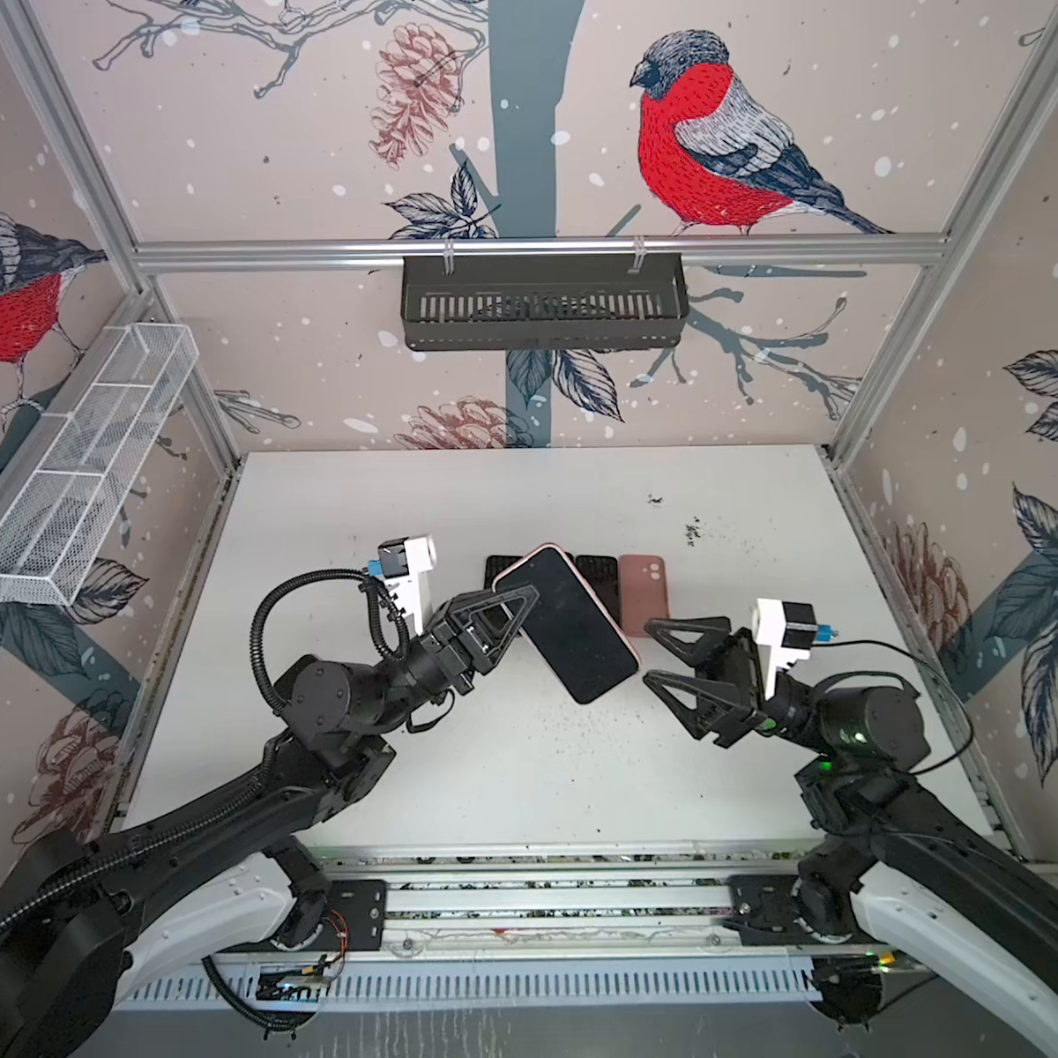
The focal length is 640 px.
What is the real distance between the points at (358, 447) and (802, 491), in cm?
86.0
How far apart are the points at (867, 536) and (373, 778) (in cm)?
100.5
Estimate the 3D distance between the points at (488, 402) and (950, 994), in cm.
103.7
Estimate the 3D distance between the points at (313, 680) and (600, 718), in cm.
50.1
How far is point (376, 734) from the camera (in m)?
0.602
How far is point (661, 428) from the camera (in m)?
1.257
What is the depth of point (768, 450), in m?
1.264
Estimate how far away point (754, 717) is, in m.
0.556
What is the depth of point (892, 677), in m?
0.557
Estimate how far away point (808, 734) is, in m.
0.593
